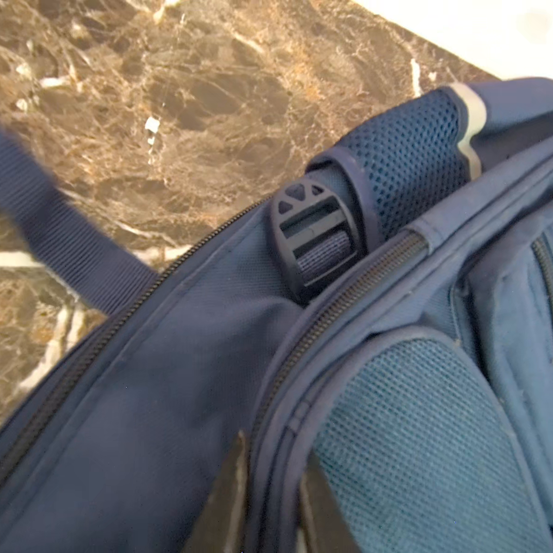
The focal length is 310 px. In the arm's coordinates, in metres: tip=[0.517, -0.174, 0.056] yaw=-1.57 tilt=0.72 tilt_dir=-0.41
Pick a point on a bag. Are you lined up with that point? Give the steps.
Bag: pixel (423, 361)
Where the gripper would land if lowered vertically: (233, 421)
Gap right in the image ≈ 0.034 m
Gap up in the image ≈ 0.027 m
Image right, in the arm's axes = (cos(yaw), sin(yaw)) = (cos(-1.57), sin(-1.57)) = (0.001, -1.000)
Image up, in the arm's axes = (-sin(yaw), cos(yaw)) = (1.000, 0.001)
Move = gap right × image right + gap up × image up = 0.034 × (0.001, -1.000) + 0.027 × (1.000, 0.001) = (0.027, -0.034) m
Target = tip + move = (0.517, -0.174) + (0.027, -0.034) = (0.544, -0.208) m
Distance to move = √(0.027² + (-0.034)²) = 0.043 m
Lined up (within 0.02 m)? 0.043 ≥ 0.02, so no
